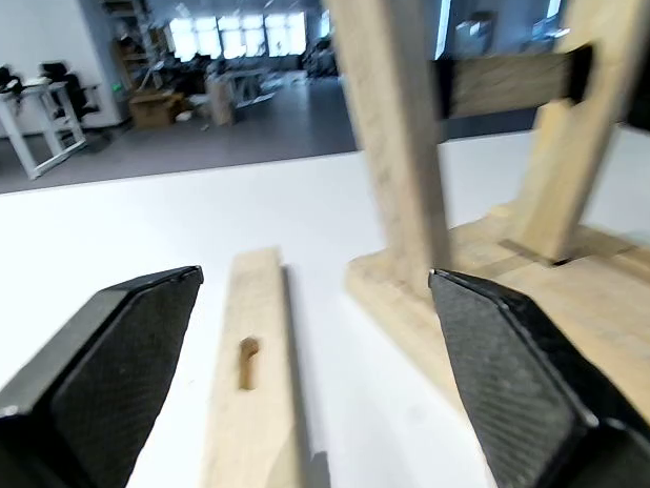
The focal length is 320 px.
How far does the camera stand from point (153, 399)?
0.224 ft

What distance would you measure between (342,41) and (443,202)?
7.9 cm

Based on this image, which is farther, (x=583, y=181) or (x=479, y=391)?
(x=583, y=181)

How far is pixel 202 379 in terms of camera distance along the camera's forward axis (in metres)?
0.167

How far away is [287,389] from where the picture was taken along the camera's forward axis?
0.450 ft

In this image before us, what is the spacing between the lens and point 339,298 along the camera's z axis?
219mm

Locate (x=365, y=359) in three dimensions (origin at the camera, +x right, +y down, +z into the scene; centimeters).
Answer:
(2.3, 6.4, 17.4)

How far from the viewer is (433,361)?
150 mm

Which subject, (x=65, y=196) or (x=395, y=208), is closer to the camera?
(x=395, y=208)

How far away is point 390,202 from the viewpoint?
6.10 inches

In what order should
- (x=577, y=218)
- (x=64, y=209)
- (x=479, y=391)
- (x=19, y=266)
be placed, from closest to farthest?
(x=479, y=391) → (x=577, y=218) → (x=19, y=266) → (x=64, y=209)

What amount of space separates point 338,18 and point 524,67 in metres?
0.091

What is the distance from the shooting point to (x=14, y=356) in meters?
0.179

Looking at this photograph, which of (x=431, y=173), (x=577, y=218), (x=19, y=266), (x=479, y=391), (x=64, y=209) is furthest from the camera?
(x=64, y=209)

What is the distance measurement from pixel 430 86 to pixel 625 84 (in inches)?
4.49

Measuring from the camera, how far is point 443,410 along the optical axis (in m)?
0.146

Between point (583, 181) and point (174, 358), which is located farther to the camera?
point (583, 181)

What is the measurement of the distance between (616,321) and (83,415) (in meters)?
0.215

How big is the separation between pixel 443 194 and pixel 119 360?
0.133 meters

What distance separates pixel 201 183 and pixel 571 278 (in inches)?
15.95

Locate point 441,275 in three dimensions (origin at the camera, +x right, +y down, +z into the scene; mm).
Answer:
(33, 9, 89)

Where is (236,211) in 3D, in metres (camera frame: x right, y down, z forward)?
(-0.097, -0.035, 0.350)

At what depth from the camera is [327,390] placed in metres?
0.158
